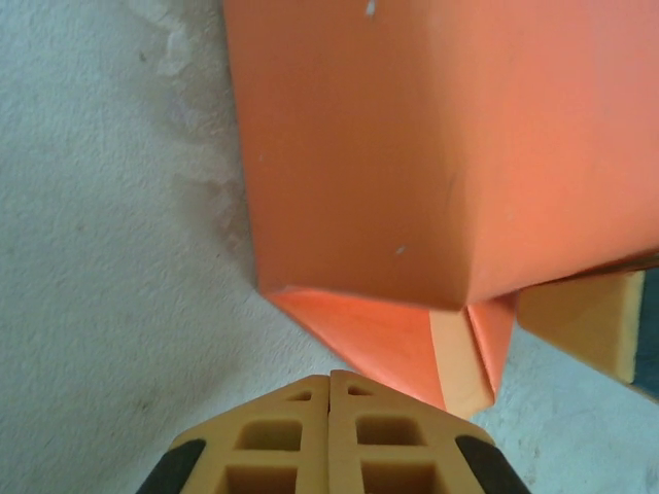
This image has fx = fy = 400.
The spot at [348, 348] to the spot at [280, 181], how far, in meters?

About 0.060 meters.

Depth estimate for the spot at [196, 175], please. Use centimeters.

Close to 10.2 centimeters.

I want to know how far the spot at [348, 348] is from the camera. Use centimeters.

The depth is 12.5 centimeters.

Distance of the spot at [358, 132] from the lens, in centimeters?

Roughly 6.9 centimeters from the viewpoint.

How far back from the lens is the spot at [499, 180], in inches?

It's roughly 2.5 inches from the lens.

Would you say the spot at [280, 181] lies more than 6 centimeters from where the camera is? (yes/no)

yes

